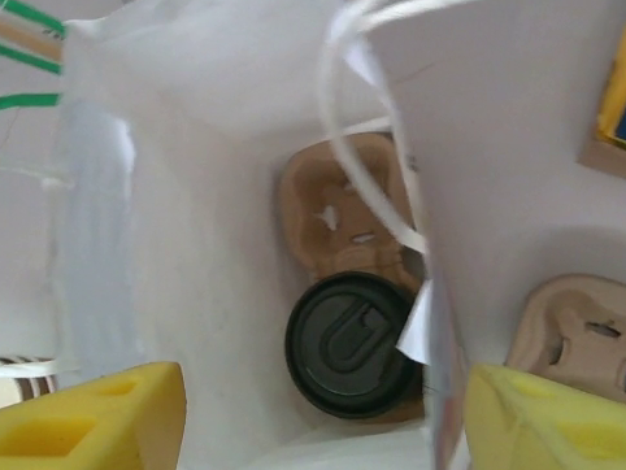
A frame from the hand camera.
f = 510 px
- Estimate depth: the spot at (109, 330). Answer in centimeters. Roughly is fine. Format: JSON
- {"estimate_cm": 22}
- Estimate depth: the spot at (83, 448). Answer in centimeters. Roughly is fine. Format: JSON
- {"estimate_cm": 6}
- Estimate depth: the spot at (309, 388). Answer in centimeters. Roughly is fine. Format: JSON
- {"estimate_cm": 32}
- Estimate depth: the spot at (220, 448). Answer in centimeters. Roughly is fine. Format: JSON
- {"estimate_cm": 26}
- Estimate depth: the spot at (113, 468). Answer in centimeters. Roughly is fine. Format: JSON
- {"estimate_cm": 7}
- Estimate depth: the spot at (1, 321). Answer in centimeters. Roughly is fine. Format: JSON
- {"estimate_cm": 56}
